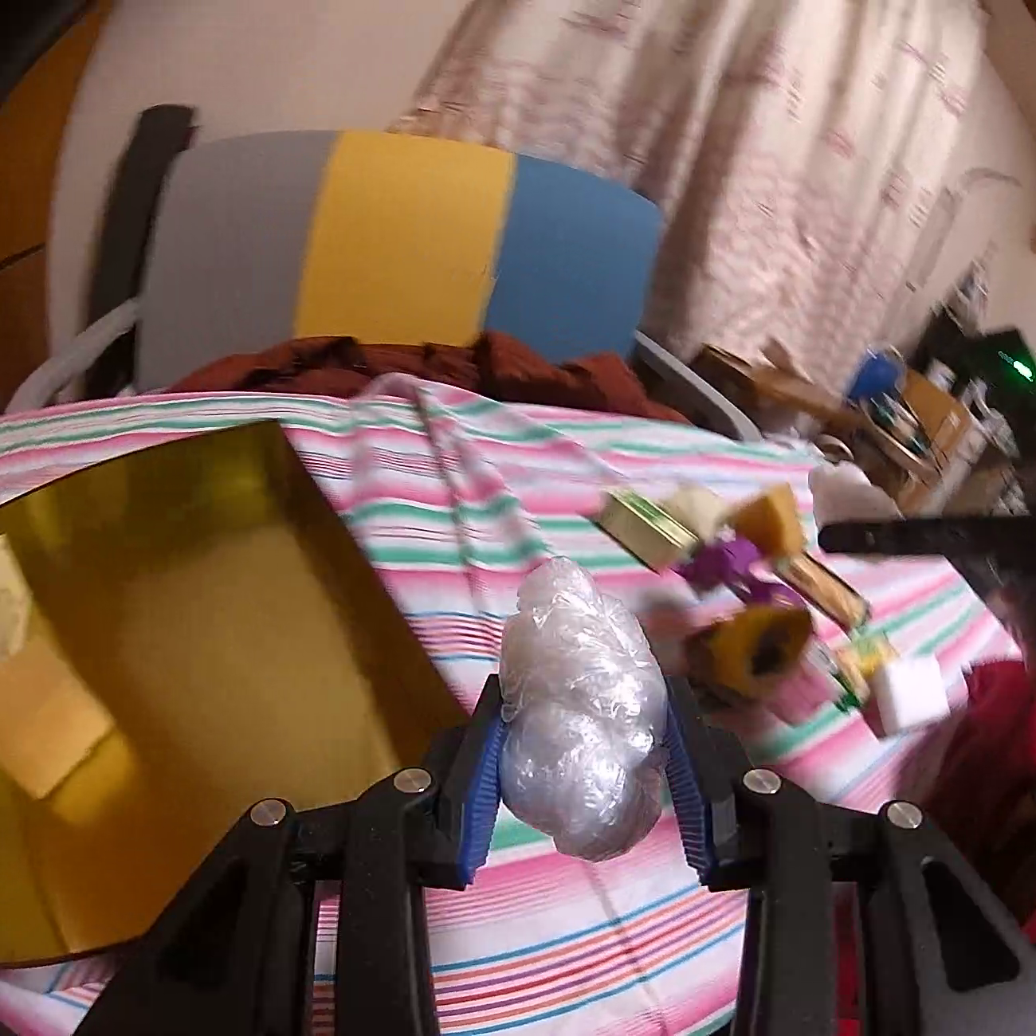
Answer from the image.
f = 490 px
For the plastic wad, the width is 37 mm.
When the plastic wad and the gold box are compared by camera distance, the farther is the gold box.
